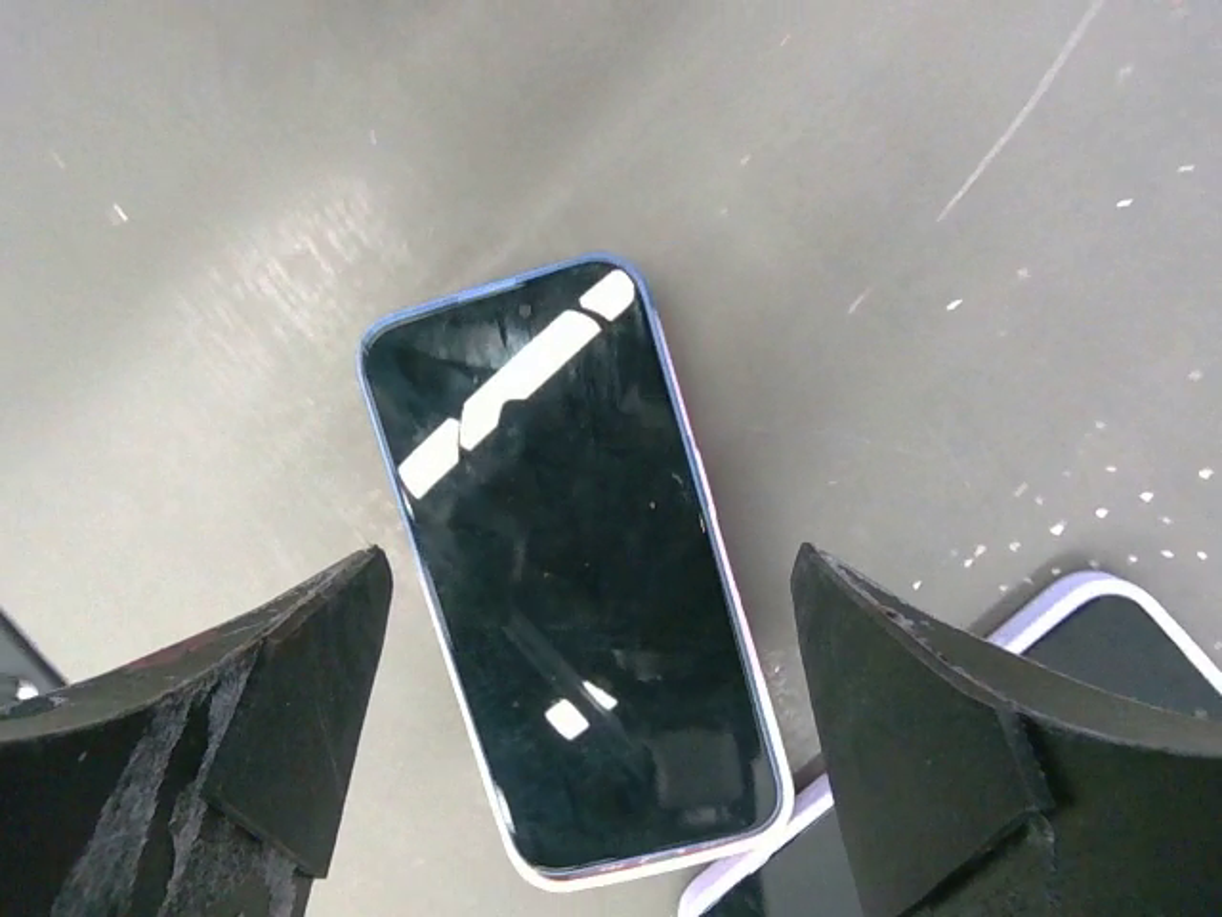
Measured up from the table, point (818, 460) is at 0 mm.
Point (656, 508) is 20 mm above the table.
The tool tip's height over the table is 49 mm.
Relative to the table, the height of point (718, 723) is 18 mm.
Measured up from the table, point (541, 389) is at 20 mm.
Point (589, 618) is 18 mm above the table.
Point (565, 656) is 18 mm above the table.
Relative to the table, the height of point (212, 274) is 0 mm.
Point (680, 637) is 19 mm above the table.
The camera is 196 mm above the table.
